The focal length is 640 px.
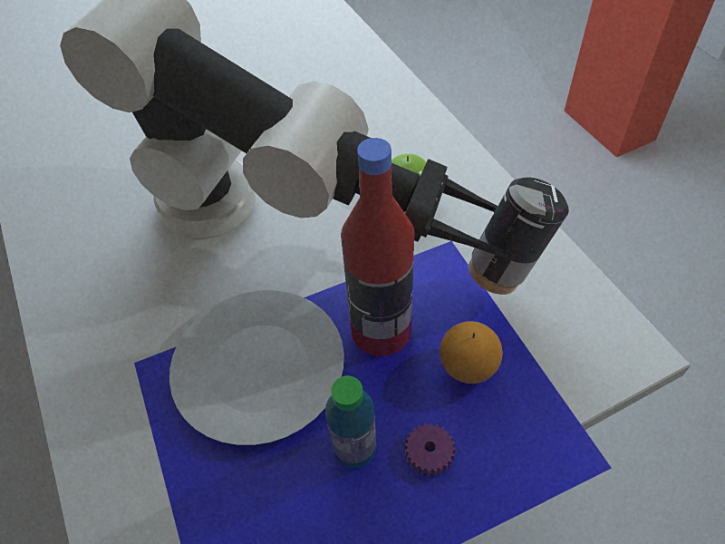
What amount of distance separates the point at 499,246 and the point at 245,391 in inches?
13.49

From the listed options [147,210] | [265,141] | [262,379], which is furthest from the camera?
[147,210]

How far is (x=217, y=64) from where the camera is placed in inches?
28.37

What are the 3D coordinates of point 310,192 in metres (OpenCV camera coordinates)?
(-0.059, -0.089, 0.719)

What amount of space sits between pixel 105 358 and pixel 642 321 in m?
0.671

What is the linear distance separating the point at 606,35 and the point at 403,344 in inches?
57.95

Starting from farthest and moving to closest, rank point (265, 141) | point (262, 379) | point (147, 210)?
point (147, 210), point (262, 379), point (265, 141)

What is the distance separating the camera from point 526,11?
2538mm

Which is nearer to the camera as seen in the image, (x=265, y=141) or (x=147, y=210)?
(x=265, y=141)

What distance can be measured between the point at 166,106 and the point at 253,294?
0.254 meters

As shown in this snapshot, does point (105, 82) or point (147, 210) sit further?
point (147, 210)

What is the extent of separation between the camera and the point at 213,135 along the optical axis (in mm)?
836

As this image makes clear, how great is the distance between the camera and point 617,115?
6.353ft

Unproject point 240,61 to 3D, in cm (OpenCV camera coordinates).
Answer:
(-22.2, -38.5, 116.4)

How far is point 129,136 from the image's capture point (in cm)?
105.0

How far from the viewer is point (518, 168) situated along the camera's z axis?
201.0 centimetres

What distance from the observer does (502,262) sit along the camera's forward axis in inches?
28.97

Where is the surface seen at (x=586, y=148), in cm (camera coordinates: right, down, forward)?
(72.2, -39.8, 205.1)

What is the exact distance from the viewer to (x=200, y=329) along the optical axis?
2.619 ft

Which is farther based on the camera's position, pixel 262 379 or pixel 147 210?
pixel 147 210

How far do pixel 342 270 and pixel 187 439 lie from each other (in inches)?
11.51

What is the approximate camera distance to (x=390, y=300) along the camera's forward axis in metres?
0.689

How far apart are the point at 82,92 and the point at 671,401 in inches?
56.44
